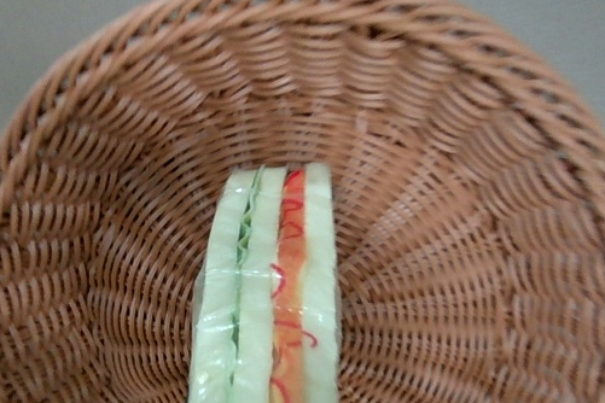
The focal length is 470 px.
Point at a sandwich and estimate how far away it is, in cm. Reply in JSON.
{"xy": [265, 373], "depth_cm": 15.1}
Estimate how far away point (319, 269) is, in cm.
17.6
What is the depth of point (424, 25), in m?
0.163
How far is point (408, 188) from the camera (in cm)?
22.0
